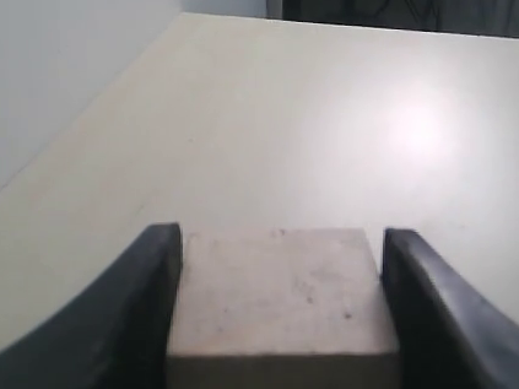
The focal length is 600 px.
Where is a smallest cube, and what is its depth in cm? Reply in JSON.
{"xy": [317, 330], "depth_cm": 8.0}
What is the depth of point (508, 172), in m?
0.595
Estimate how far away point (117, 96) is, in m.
0.730
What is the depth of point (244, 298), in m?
0.087
